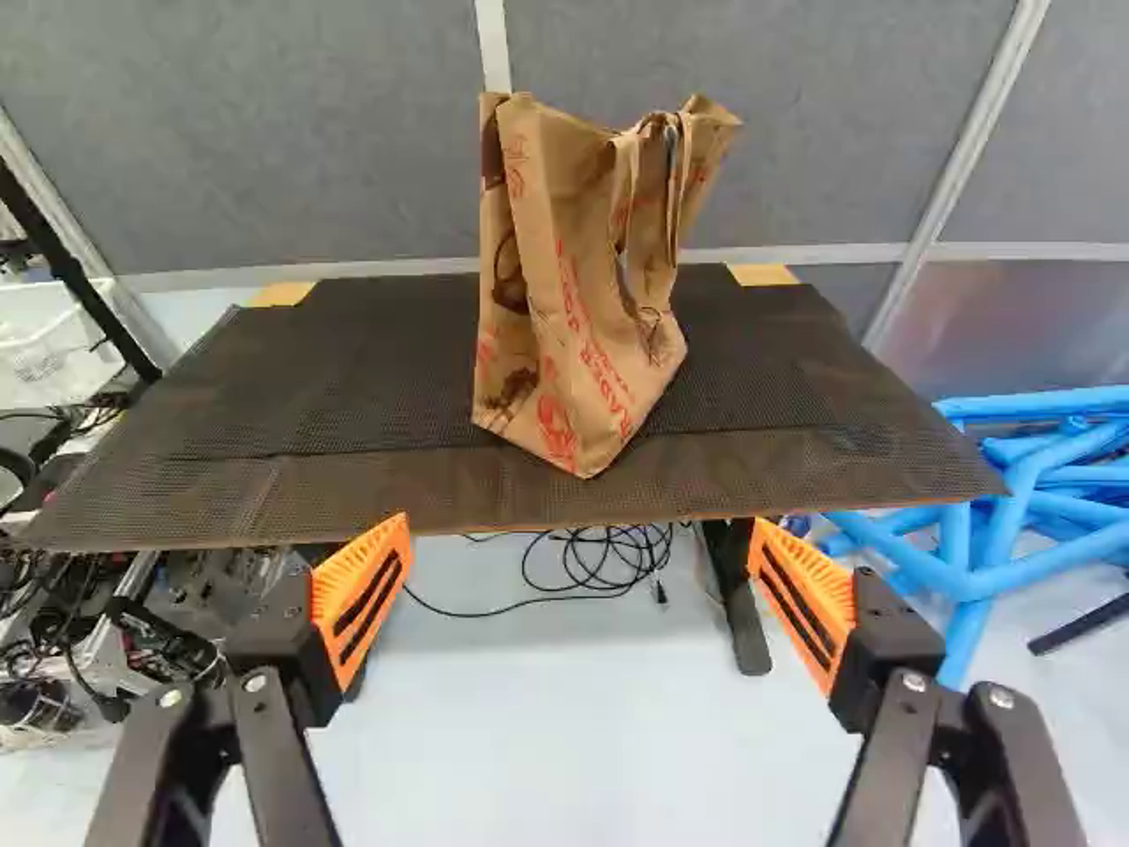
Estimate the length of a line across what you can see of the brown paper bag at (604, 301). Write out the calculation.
Physical size: about 30.3 cm
Edges: (601, 468), (609, 132)
Size in pixels = sqrt((609 - 601)^2 + (468 - 132)^2) = 336 px
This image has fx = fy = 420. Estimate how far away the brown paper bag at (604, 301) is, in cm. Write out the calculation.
Distance from the camera = focal length * physical size / size in pixels = 420 * 30.3 / 336 = 37.9 cm
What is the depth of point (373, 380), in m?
0.62
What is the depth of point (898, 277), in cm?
102.8
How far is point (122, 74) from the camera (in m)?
0.66
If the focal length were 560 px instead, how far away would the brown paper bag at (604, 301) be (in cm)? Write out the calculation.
Distance from the camera = focal length * physical size / size in pixels = 560 * 30.3 / 336 = 50.5 cm
